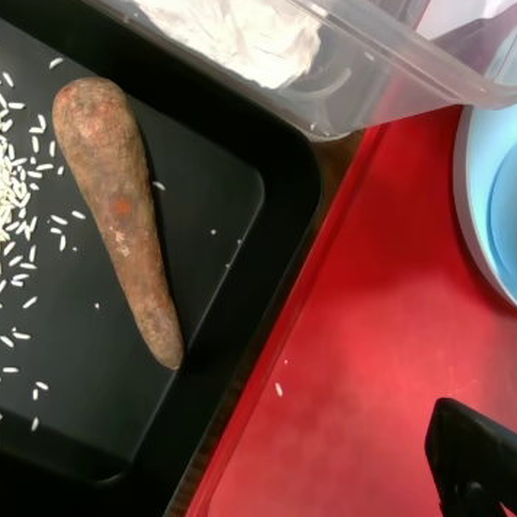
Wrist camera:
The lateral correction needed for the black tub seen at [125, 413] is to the left.
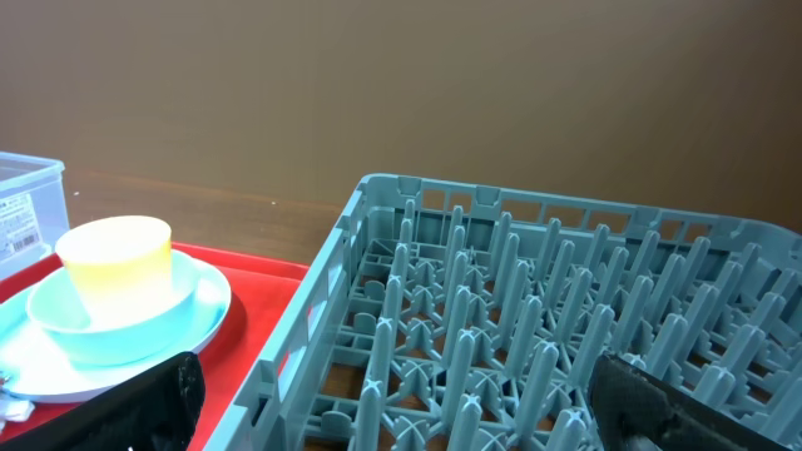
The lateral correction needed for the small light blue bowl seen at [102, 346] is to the left.
